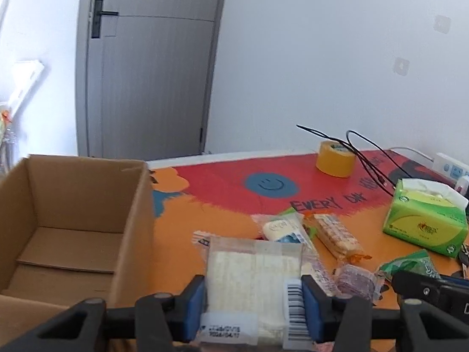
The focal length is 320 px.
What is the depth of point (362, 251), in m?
0.39
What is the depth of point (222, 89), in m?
1.86
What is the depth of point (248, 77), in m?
1.59
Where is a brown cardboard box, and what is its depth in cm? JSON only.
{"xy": [62, 231], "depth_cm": 33.9}
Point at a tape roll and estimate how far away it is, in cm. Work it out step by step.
Location: (336, 160)
Opposite edges: (318, 155), (354, 164)
Span in the image = √((354 - 318)² + (164 - 155)²) = 37 px
Actual span ≈ 7.8 cm
Distance from the camera = focal length · actual span / span in the image = 320 · 7.8 / 37 = 67.5 cm
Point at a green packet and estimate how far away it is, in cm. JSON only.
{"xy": [419, 262], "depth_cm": 22.9}
